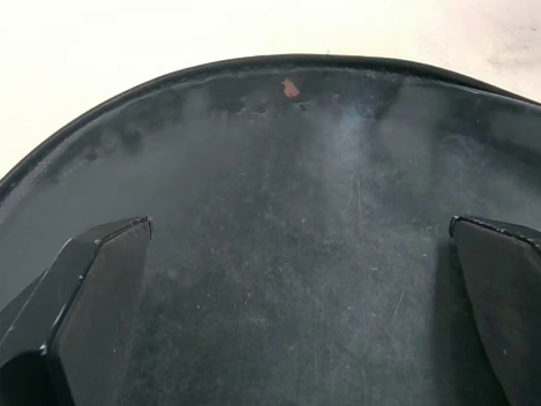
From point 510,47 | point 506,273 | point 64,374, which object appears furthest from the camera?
point 510,47

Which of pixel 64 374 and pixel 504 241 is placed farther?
pixel 504 241

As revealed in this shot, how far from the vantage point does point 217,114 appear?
0.135 metres

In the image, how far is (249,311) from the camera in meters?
0.102

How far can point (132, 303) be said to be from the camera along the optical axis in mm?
88

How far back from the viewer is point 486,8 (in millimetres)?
168

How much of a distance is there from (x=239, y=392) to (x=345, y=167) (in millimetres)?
62

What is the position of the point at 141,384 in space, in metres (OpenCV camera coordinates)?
(-0.027, 0.038, 0.095)

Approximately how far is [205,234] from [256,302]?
0.022 meters

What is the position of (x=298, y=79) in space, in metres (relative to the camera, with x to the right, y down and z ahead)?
(0.008, -0.038, 0.139)

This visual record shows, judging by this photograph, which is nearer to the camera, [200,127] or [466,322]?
[466,322]

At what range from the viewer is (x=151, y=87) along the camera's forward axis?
13.9 cm

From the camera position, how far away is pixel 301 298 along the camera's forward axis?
103 millimetres

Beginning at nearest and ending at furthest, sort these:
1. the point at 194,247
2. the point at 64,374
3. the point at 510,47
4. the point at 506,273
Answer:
the point at 64,374 → the point at 506,273 → the point at 194,247 → the point at 510,47

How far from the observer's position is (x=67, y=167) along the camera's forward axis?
0.128 m

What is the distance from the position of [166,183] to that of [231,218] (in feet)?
0.072

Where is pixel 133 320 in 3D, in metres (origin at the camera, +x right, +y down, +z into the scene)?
(-0.027, 0.023, 0.088)

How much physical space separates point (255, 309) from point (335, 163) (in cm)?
4.5

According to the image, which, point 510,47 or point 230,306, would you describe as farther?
point 510,47

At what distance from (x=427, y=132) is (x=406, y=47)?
5.2cm

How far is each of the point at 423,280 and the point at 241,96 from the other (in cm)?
7.5

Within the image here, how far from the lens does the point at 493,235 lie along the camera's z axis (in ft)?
0.289

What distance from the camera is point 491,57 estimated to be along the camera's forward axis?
0.155 meters
